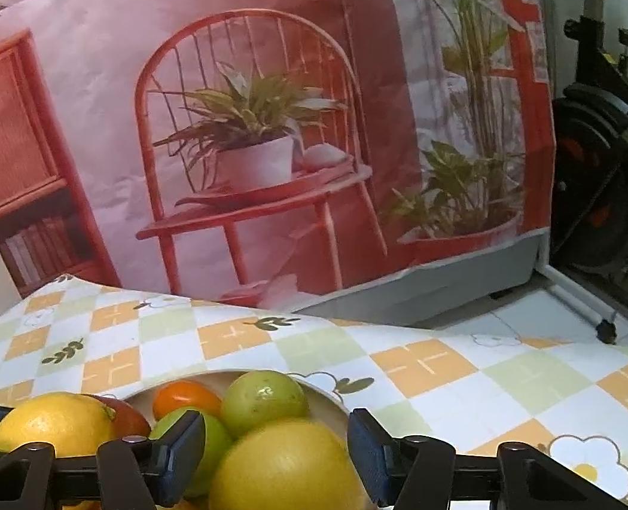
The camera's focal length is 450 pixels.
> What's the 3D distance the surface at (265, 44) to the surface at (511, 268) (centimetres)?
It's about 81.2 centimetres.
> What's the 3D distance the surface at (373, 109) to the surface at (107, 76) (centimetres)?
It's about 49.0 centimetres.
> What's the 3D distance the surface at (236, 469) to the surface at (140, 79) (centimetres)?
It's about 71.3 centimetres.
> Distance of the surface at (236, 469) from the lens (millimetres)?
Roughly 138 millimetres from the viewpoint.
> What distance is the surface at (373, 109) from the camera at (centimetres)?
83.1 centimetres, roughly.
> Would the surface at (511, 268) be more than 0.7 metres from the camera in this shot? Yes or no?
Yes
